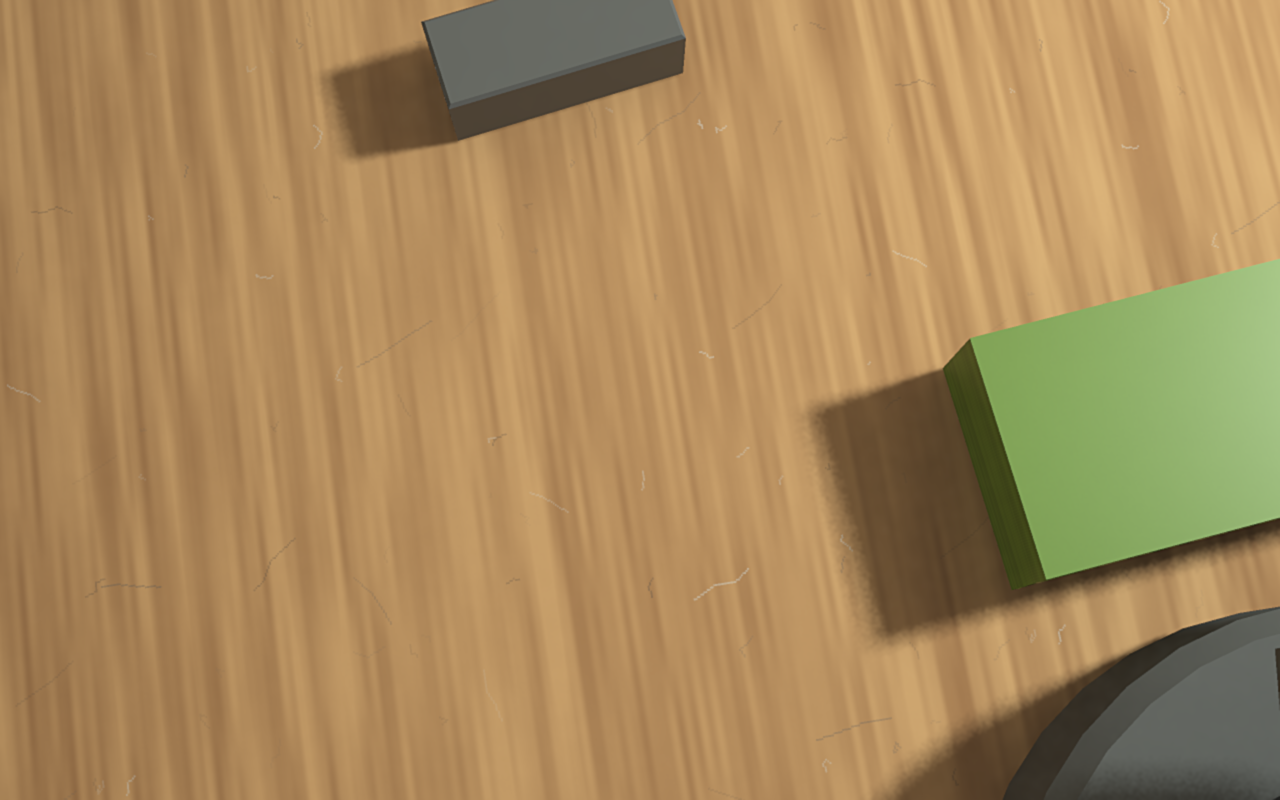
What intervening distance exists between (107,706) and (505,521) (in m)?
0.09

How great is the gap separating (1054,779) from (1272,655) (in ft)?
0.15

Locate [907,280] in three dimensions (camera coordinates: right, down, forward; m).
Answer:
(0.057, -0.025, 0.313)

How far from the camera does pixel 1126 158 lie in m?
0.32

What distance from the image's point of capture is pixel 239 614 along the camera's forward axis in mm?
298

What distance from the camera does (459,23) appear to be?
304mm

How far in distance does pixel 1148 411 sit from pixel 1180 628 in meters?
0.05

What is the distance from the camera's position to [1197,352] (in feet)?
0.93

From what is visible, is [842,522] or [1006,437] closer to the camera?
[1006,437]

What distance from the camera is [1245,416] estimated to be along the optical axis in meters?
0.28

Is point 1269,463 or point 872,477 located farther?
point 872,477

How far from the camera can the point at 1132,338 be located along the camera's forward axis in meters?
0.28

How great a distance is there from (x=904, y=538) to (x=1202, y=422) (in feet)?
0.20

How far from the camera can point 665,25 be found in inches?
11.98

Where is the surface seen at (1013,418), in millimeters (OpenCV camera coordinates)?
(71, 4, 281)

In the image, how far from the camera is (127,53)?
32.2cm

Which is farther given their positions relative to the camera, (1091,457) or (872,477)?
(872,477)

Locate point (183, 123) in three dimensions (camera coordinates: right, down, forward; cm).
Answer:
(-9.9, -6.0, 31.9)

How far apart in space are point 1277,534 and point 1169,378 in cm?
4.7

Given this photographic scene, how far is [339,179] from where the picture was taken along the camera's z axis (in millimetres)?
317

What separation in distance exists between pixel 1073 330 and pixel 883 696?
0.266 ft
